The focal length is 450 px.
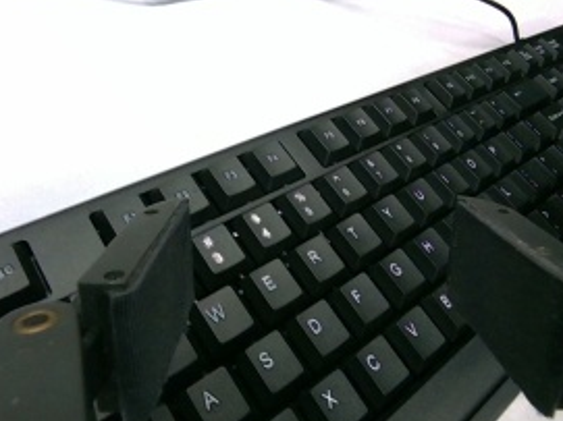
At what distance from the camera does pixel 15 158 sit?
16.6 cm

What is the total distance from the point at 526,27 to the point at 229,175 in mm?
295

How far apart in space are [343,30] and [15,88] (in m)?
0.182

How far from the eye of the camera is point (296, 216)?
15.9 centimetres

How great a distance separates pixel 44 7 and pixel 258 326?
18.7 cm

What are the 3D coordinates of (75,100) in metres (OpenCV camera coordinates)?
(-0.086, -0.046, 0.188)

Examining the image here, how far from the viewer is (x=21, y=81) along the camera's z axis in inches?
7.34

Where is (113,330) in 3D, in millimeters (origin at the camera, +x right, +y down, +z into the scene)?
(-25, 18, 68)

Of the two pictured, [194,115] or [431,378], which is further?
[194,115]

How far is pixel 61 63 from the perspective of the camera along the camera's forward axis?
19.8 centimetres

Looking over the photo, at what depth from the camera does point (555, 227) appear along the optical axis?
0.193 meters

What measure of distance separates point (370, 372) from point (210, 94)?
0.463ft

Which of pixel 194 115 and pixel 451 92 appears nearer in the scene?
pixel 194 115

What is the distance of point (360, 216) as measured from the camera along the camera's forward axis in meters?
0.166

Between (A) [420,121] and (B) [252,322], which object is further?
(A) [420,121]

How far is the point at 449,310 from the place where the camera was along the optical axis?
156 millimetres

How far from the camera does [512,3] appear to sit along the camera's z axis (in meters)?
0.351

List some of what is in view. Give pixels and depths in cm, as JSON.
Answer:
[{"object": "black keyboard", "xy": [387, 156], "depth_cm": 19.0}]
